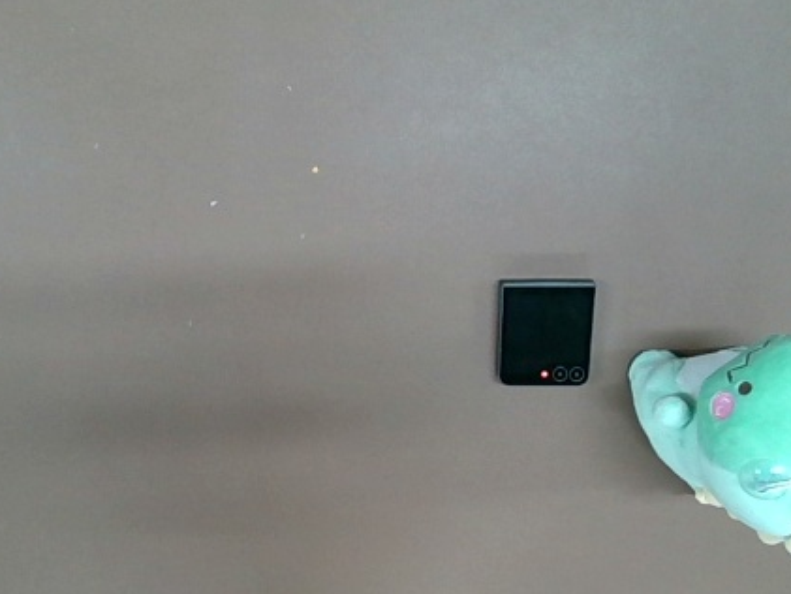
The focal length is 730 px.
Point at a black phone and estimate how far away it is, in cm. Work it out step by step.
Pixel: (545, 316)
Endpoints: (546, 281), (546, 384)
Size in the image = 384 - 281 = 103 px
True size ≈ 8.2 cm
Distance from the camera = focal length * true size / size in the image = 730 * 8.2 / 103 = 58.1 cm
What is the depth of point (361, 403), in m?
0.600
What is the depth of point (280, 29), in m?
0.524
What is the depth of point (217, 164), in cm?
55.3
